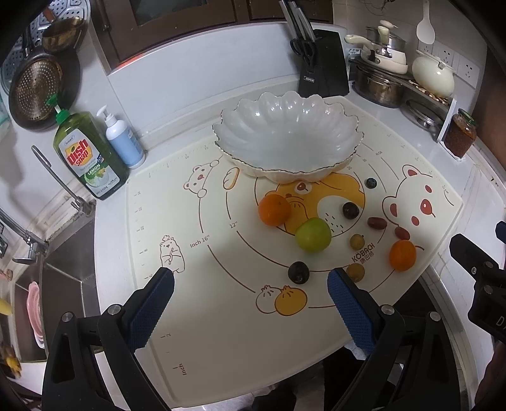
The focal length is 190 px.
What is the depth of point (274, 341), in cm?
20.3
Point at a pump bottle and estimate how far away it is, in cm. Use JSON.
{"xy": [122, 139], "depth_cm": 35.0}
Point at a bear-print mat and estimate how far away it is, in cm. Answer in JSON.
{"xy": [221, 316], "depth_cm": 22.9}
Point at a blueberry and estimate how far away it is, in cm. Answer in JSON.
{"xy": [371, 182], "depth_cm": 29.3}
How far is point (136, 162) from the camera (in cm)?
41.4
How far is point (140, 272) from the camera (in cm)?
27.6
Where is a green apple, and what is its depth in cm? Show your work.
Pixel: (313, 235)
Edge pixels: (299, 247), (328, 225)
Size in the image = sqrt((328 - 299)**2 + (247 - 225)**2) = 36 px
Physical size ~ 4.6 cm
Distance = focal length * physical size / size in the image = 190 * 4.6 / 36 = 24.3 cm
